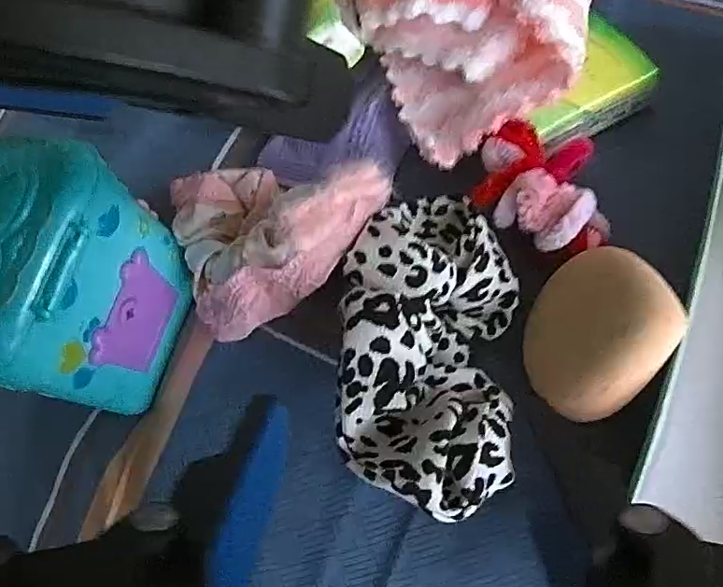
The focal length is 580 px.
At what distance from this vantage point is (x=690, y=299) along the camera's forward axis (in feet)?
0.456

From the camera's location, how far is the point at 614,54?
0.185 m

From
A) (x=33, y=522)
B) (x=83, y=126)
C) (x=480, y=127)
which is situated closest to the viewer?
(x=480, y=127)

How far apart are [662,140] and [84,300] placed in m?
0.208

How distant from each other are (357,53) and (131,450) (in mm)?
173

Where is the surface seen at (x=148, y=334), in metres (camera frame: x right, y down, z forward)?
(-0.076, 0.015, 0.195)

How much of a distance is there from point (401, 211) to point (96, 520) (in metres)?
0.160

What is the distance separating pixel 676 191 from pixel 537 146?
5.6 centimetres

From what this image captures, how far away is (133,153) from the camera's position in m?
0.258

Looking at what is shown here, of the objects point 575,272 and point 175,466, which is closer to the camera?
point 575,272

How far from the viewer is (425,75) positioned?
19.6 cm

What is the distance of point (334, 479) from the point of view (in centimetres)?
17.6

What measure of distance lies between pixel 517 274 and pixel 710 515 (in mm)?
104

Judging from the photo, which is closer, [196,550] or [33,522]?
[196,550]

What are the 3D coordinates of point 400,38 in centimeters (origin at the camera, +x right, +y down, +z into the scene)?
(1.4, -9.5, 19.9)

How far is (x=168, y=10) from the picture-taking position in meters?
0.046

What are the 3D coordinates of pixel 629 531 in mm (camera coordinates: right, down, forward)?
(39, 36, 74)

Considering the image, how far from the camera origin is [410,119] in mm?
193

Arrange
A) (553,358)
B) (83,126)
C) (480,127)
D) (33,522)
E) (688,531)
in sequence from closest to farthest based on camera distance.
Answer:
(688,531), (553,358), (480,127), (33,522), (83,126)

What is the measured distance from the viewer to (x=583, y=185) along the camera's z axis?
7.55 inches

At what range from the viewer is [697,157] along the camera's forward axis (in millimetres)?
182

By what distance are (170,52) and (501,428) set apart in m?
0.125

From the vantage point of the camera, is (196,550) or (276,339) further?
(276,339)
